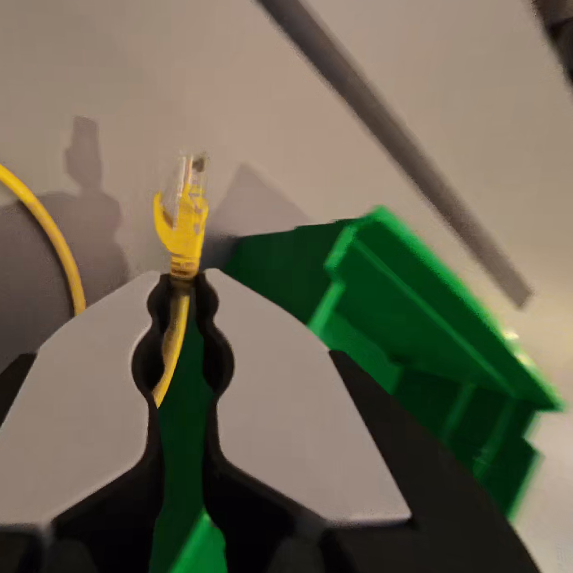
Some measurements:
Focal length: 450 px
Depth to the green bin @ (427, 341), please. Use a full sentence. Along the camera's viewing axis, the green bin @ (427, 341) is 0.30 m out.
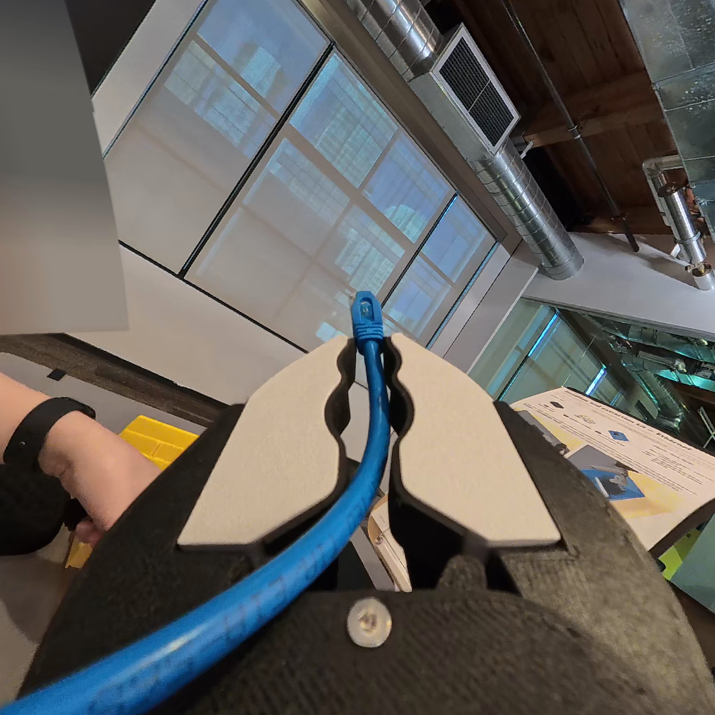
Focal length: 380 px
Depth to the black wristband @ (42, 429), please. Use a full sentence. Along the camera's viewing axis, the black wristband @ (42, 429) is 0.30 m out.
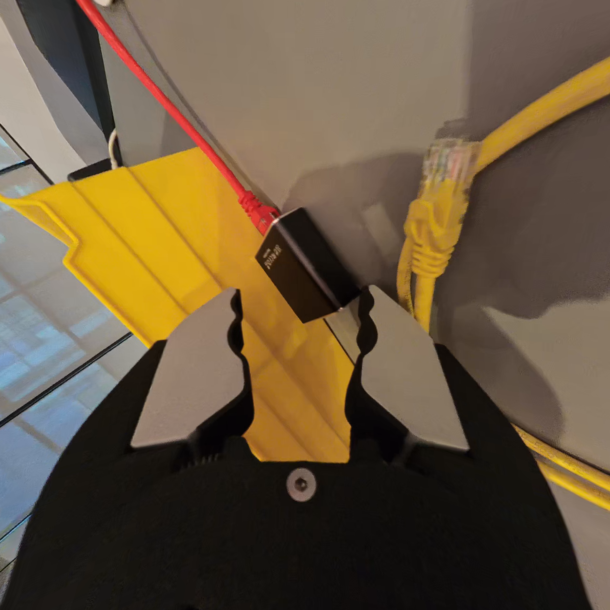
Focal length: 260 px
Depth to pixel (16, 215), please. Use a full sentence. Along the camera's viewing axis, pixel (16, 215) is 2.05 m out.
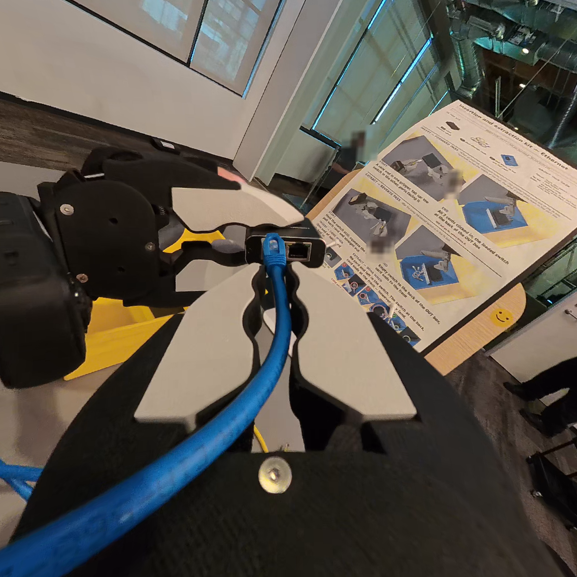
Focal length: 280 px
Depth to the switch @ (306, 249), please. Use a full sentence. Along the camera's viewing axis, the switch @ (306, 249) is 0.18 m out.
